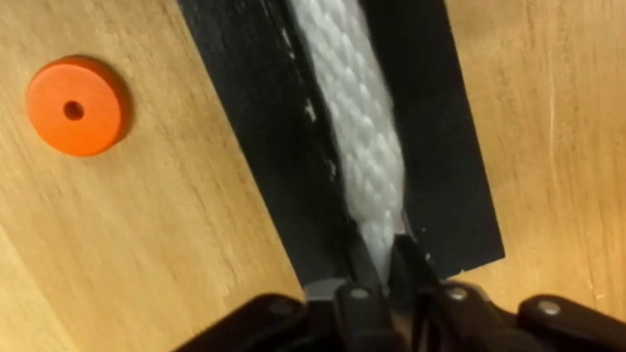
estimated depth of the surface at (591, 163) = 24 cm
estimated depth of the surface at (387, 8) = 16 cm
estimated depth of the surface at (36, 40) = 20 cm
